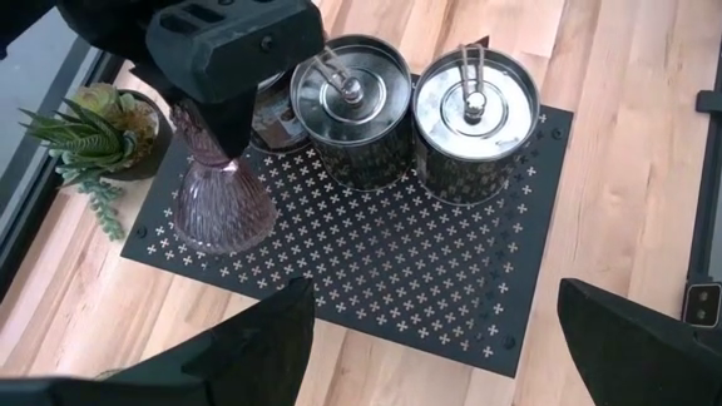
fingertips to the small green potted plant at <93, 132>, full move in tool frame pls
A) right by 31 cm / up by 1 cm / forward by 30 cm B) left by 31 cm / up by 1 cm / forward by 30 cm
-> B
